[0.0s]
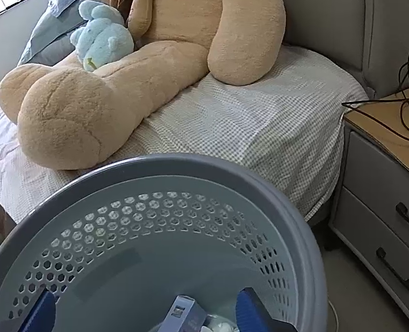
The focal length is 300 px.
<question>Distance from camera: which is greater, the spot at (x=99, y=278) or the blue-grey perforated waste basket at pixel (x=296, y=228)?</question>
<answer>The spot at (x=99, y=278)</answer>
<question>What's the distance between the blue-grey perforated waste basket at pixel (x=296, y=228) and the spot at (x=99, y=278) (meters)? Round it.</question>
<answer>0.23 m</answer>
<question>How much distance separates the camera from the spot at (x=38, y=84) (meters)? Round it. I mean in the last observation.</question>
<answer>0.38 m</answer>
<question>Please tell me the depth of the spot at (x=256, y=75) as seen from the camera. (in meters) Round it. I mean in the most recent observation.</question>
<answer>0.63 m</answer>
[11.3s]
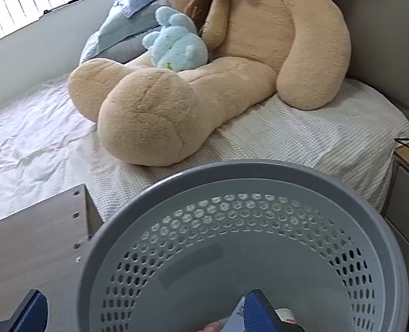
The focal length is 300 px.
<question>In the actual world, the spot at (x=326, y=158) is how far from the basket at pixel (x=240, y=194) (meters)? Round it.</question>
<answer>0.29 m</answer>
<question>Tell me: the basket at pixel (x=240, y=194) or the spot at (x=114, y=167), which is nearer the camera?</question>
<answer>The basket at pixel (x=240, y=194)</answer>
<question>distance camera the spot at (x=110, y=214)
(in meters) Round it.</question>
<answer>0.47 m</answer>
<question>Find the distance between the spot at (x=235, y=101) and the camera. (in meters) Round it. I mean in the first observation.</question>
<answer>0.58 m</answer>
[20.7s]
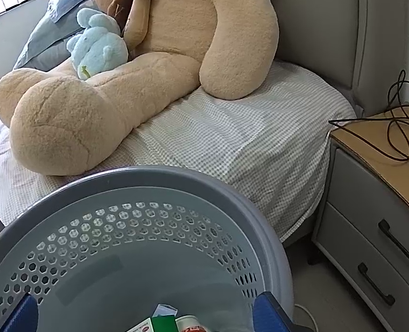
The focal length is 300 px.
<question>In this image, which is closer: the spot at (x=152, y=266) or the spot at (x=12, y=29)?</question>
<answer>The spot at (x=152, y=266)</answer>
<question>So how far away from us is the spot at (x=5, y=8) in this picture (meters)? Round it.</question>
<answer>1.42 m</answer>
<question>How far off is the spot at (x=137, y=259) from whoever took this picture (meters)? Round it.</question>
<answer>0.32 m</answer>
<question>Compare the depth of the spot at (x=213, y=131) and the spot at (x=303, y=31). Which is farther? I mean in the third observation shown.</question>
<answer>The spot at (x=303, y=31)</answer>
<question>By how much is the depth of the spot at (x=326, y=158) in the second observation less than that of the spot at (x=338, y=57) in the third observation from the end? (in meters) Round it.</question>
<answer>0.13 m</answer>
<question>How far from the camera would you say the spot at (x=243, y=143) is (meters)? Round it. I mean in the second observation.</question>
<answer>0.59 m</answer>
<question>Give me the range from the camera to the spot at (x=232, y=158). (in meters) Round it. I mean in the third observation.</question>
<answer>0.51 m</answer>
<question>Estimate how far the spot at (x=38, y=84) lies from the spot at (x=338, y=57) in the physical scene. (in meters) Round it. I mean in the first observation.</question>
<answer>0.67 m</answer>
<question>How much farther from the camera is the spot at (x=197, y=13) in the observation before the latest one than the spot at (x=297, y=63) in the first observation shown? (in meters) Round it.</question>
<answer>0.14 m</answer>
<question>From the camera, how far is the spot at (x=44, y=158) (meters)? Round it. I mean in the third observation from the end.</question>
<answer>0.41 m</answer>
